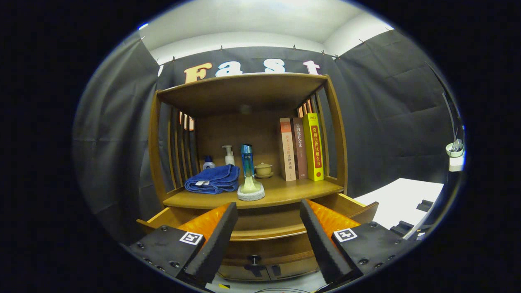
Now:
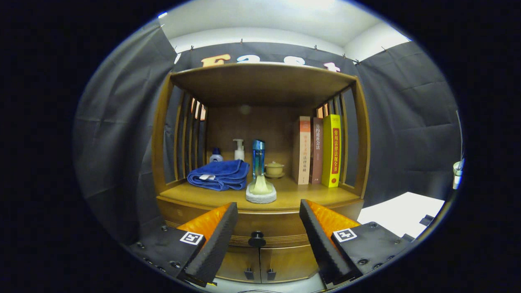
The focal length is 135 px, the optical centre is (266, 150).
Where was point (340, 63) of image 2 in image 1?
[320, 60]
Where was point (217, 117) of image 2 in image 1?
[205, 127]
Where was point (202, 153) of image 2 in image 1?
[195, 161]
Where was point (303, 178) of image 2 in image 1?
[290, 175]
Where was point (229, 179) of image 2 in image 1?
[222, 182]
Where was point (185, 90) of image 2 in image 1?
[172, 105]
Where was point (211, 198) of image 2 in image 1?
[208, 201]
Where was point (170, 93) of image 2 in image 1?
[159, 109]
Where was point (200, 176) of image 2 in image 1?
[196, 183]
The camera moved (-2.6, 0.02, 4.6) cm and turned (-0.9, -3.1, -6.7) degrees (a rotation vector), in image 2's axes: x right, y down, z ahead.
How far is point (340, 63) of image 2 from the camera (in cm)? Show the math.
Match in image 1: (320, 60)
Lens distortion: too large to triangulate
Estimated depth ≈ 105.3 cm
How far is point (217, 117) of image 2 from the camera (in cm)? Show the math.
Match in image 1: (205, 127)
Lens distortion: too large to triangulate
Estimated depth ≈ 67.0 cm
